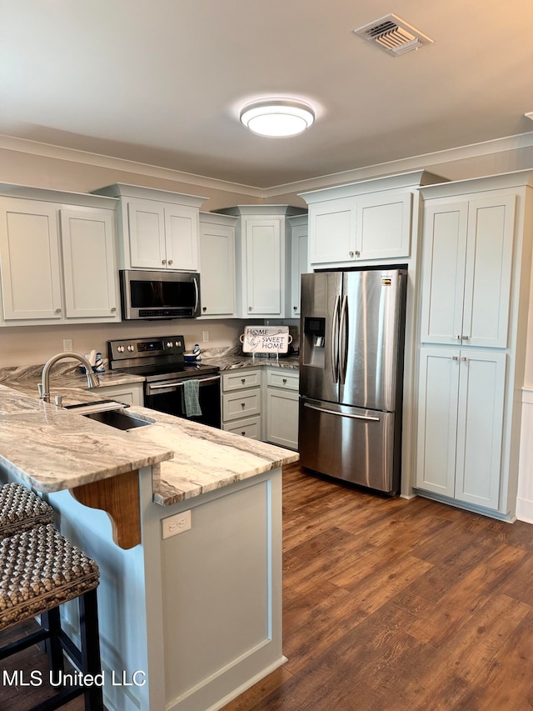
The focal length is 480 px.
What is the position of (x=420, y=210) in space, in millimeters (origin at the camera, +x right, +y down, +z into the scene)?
(1093, -1030, 3443)

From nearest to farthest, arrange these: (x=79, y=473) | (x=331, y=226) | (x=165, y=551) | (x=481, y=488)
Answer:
(x=79, y=473) < (x=165, y=551) < (x=481, y=488) < (x=331, y=226)

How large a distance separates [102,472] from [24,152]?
3.30m

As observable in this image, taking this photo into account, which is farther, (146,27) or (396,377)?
(396,377)

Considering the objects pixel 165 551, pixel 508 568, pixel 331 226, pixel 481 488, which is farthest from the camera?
pixel 331 226

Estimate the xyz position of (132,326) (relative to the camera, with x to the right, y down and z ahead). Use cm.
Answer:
(-120, -26, 435)

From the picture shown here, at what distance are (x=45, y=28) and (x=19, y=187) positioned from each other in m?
1.44

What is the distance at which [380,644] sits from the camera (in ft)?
7.06

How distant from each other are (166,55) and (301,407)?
2711 millimetres

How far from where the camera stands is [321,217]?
13.0 feet

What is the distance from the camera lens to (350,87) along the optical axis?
8.69 feet

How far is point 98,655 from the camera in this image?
1582 mm

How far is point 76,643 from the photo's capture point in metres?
2.05

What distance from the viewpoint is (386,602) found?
2451mm

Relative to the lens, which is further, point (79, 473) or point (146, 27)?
point (146, 27)

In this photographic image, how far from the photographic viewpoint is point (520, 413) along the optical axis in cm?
329

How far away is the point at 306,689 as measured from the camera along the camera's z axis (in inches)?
75.0

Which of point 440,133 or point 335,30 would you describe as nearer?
point 335,30

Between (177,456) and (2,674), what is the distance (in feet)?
3.90

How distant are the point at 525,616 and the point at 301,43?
9.49 ft

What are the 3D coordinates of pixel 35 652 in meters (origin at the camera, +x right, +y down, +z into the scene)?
(-1.00, 1.29, 2.10)

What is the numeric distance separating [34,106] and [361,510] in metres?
3.39

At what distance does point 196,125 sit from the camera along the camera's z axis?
10.6ft
